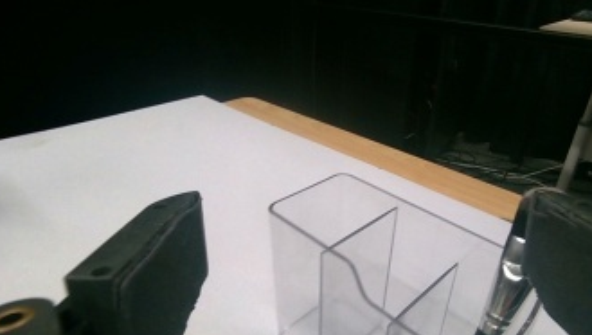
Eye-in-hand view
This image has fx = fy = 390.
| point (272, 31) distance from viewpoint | 147.4 centimetres |
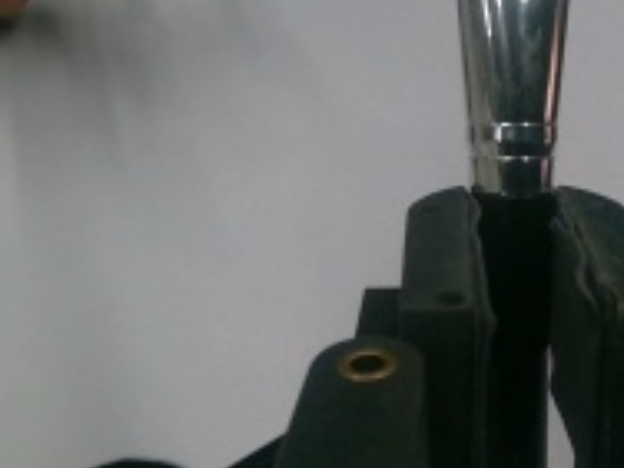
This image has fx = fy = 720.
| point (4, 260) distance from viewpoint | 28.5 centimetres |
